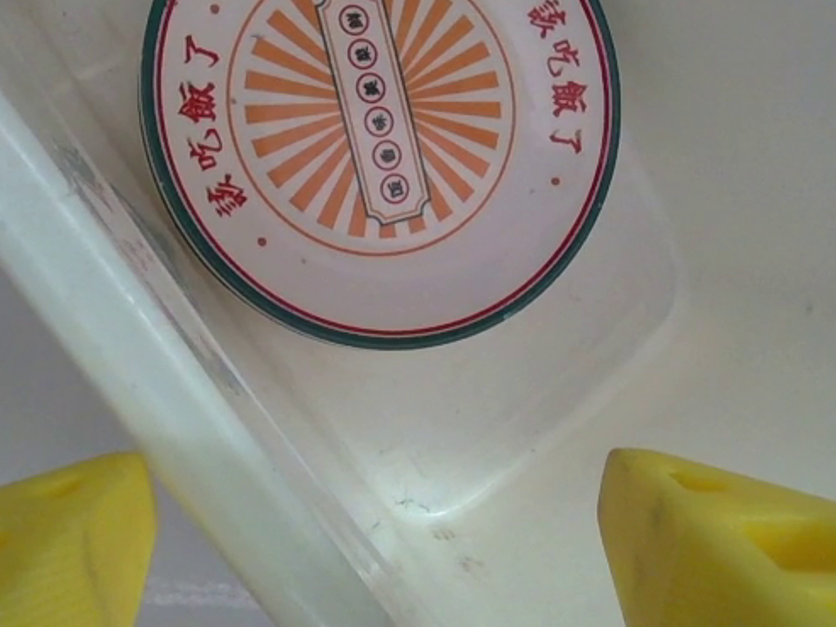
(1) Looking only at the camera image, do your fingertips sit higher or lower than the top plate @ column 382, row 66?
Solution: lower
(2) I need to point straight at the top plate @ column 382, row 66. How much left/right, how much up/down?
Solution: right: 0.3 cm, up: 2.1 cm
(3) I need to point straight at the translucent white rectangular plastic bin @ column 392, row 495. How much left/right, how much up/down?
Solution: right: 0.9 cm, down: 15.1 cm
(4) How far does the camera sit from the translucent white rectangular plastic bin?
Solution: 28.4 cm
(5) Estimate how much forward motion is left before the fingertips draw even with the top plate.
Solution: 18.2 cm
